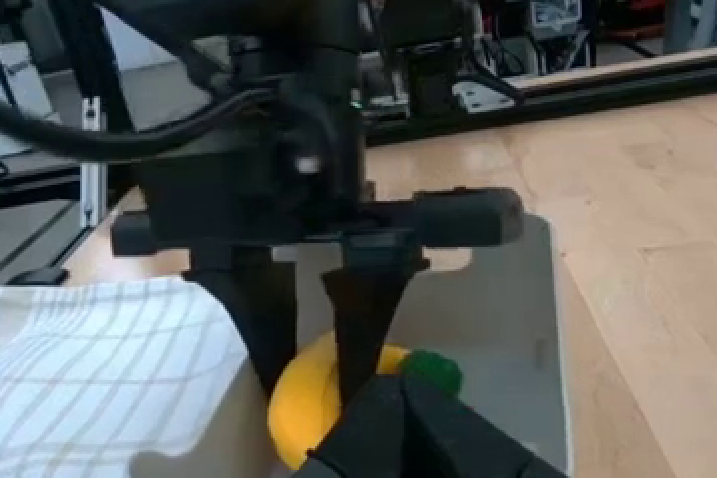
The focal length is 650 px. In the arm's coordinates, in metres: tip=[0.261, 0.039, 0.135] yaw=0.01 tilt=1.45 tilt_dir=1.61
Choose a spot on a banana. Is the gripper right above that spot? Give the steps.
Banana: at (301, 405)
Spot straight below the gripper: below the image
Gap right in the image: about -0.044 m
Gap up in the image: about 0.126 m
Image right, in the arm's axes = (cos(yaw), sin(yaw)) = (cos(0.01), sin(0.01)) = (1.000, 0.010)
Image up, in the arm's axes = (-sin(yaw), cos(yaw)) = (-0.010, 1.000)
Move = gap right * image right + gap up * image up = -0.044 * (1.000, 0.010) + 0.126 * (-0.010, 1.000) = (-0.045, 0.126) m
Target = tip + move = (0.261, 0.039) + (-0.045, 0.126) = (0.216, 0.165) m
Length of the move = sqrt((-0.045)^2 + 0.126^2) = 0.134 m
Lined up (within 0.02 m)? 0.134 >= 0.02, so no
